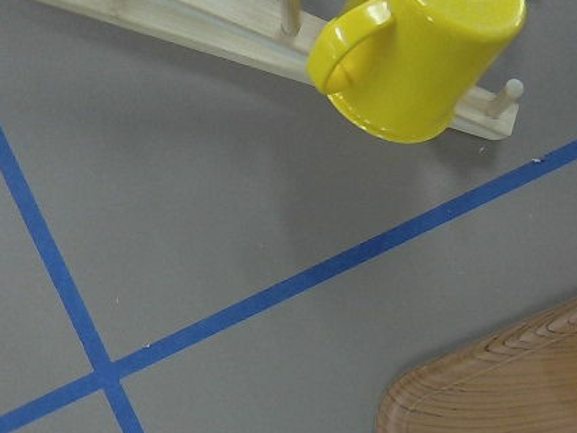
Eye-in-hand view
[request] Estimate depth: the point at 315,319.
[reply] 342 mm.
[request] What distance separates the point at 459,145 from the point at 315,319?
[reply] 126 mm.
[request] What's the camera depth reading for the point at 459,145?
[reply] 351 mm.
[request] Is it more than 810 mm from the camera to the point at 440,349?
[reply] No.
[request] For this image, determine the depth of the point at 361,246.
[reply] 346 mm.
